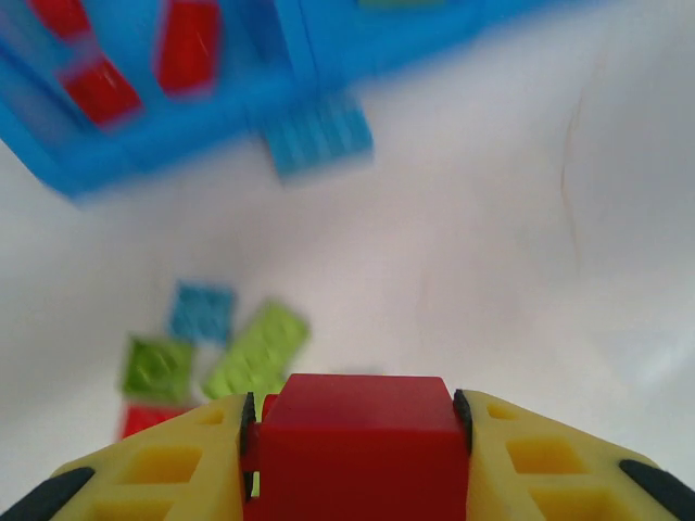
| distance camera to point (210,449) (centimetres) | 6.8 |
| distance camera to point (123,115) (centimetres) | 26.7 |
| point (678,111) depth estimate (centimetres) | 30.8 |
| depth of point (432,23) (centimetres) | 25.0 |
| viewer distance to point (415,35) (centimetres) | 24.9 |
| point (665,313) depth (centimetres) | 27.3 |
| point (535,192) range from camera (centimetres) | 28.7 |
